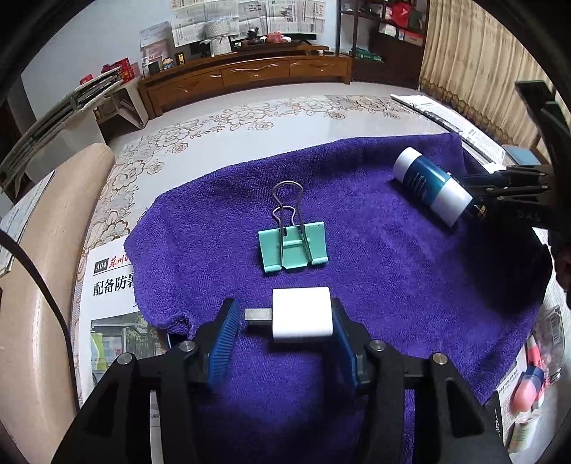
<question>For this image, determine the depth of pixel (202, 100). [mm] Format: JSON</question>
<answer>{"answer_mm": 1433}</answer>
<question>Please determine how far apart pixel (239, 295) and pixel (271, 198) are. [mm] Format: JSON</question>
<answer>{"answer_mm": 76}</answer>
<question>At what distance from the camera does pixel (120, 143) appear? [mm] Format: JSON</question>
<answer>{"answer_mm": 1227}</answer>
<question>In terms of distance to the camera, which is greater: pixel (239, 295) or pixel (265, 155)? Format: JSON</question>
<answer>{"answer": "pixel (265, 155)"}</answer>
